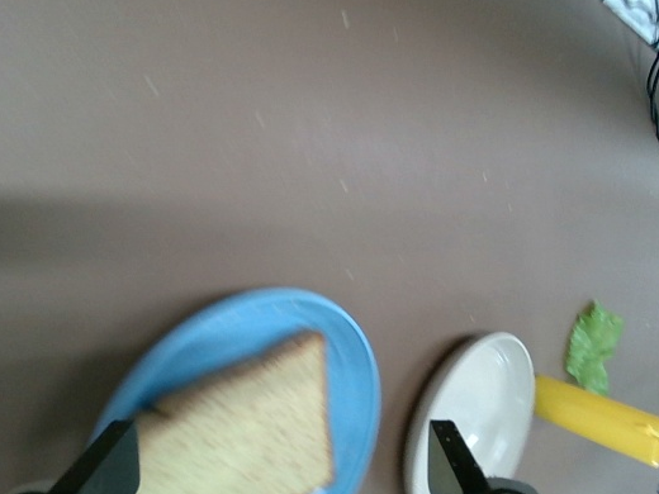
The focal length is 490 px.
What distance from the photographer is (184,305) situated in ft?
0.886

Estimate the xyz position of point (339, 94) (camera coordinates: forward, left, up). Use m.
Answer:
(0.320, -0.006, 0.100)

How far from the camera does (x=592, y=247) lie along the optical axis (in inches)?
25.87

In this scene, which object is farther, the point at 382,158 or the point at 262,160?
the point at 382,158

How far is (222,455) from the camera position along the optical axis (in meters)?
0.273

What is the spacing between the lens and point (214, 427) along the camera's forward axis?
0.268 metres

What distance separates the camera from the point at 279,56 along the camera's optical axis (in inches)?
11.24

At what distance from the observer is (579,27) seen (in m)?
0.531

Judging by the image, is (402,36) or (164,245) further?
(402,36)

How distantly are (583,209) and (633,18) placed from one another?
25.1 cm

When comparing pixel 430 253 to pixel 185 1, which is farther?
pixel 430 253

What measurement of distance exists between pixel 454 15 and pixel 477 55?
0.142ft

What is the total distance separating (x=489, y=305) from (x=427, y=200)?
160 millimetres

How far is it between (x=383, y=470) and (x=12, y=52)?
0.396m

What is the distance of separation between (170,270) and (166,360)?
0.047 meters

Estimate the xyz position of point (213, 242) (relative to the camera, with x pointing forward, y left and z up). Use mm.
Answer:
(276, 66, 2)

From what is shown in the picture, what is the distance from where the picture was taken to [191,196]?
26.3 centimetres

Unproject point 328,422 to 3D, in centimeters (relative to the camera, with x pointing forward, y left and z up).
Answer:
(33.1, 0.1, -11.8)

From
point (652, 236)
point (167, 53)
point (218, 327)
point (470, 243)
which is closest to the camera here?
point (167, 53)

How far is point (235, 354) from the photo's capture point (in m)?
0.292

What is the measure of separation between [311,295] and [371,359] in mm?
78

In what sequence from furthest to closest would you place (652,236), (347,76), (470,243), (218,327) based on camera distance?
(652,236), (470,243), (347,76), (218,327)

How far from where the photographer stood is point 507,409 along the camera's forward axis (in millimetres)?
540
